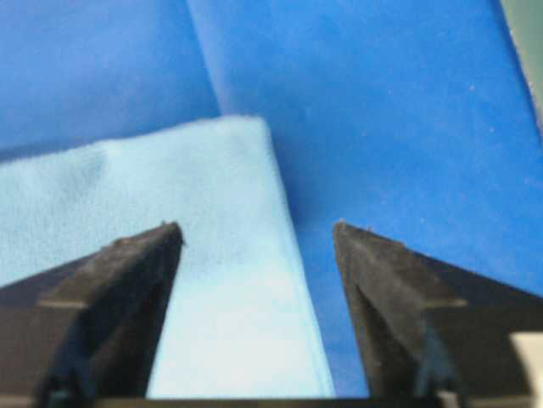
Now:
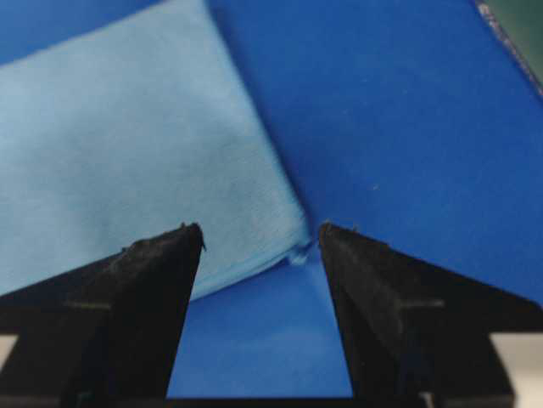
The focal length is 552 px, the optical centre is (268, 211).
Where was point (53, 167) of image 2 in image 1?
hidden
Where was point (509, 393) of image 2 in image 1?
on the gripper
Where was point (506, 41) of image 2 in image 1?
out of view
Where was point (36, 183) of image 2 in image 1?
hidden
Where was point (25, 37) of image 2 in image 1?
[42, 123]
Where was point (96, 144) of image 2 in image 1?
hidden
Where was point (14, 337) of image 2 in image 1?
on the gripper
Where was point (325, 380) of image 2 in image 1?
out of view
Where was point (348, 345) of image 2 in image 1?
on the gripper
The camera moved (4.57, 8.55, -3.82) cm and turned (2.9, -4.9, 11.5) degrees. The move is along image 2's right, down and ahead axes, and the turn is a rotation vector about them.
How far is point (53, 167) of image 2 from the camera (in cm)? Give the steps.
In image 1: hidden, so can't triangulate
Depth ≈ 26.6 cm
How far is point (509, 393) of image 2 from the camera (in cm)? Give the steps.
In image 1: it moves with the camera, so can't triangulate
Depth ≈ 7.9 cm
